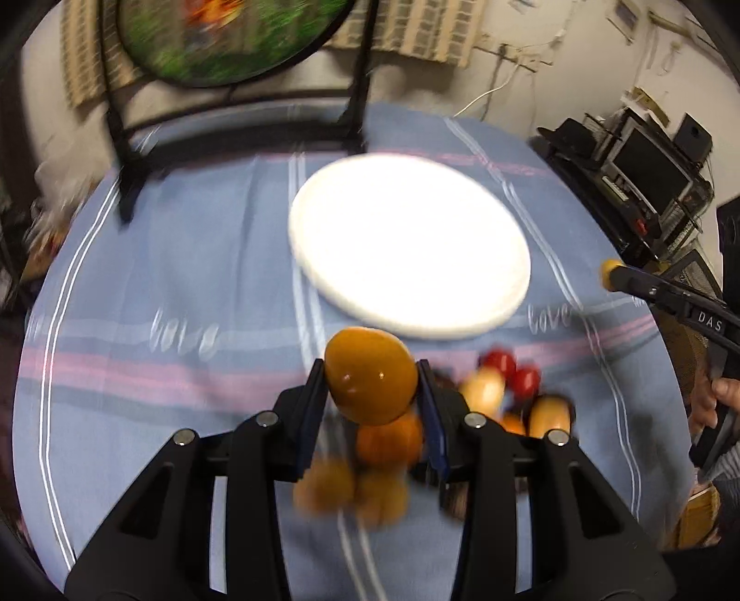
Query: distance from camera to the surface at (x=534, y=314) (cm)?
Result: The camera is 27.0 cm from the surface at (x=534, y=314).
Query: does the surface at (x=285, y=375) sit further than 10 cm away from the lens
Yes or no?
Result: yes
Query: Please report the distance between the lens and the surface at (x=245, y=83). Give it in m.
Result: It's 0.255 m away.
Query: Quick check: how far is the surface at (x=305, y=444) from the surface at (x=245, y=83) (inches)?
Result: approx 14.9 in
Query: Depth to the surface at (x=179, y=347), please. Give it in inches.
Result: Estimated at 7.6 in.
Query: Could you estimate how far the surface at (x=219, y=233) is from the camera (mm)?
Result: About 266 mm from the camera.
